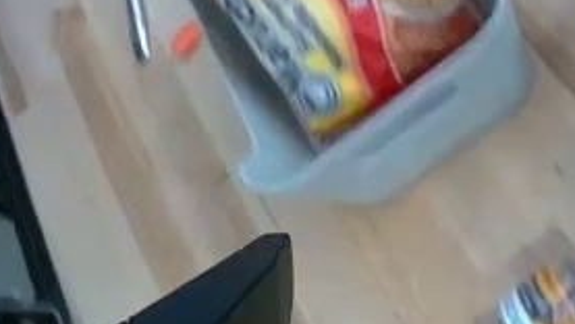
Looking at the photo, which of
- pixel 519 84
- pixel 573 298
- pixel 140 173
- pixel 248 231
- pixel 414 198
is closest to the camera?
pixel 573 298

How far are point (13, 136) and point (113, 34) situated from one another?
109 millimetres

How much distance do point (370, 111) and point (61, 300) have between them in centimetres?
24.3

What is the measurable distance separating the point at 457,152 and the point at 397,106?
77 mm

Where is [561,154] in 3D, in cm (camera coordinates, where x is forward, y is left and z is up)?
(30.2, -12.8, 0.3)

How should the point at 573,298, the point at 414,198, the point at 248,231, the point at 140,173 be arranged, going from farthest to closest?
the point at 140,173 > the point at 248,231 > the point at 414,198 > the point at 573,298

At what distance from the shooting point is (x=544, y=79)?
31.5 cm

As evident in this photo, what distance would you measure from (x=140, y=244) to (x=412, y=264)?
183mm

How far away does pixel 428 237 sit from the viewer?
0.329m

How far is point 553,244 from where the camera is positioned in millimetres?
294

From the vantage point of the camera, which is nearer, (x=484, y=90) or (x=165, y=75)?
(x=484, y=90)

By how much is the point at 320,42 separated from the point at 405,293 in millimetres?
129

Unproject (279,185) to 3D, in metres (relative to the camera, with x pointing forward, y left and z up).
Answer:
(0.295, 0.003, -0.010)

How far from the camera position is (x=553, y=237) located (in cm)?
29.4

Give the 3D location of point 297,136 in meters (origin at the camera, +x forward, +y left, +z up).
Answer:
(0.376, -0.007, 0.014)

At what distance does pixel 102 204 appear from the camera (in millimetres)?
463

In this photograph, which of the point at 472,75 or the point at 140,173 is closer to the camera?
the point at 472,75

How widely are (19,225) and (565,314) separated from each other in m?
0.384

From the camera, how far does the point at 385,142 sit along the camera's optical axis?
0.290 meters

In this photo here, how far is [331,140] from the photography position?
1.191 feet

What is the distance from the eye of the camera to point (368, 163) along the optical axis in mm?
301

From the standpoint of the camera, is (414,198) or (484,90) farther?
(414,198)

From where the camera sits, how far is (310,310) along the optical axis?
1.171ft
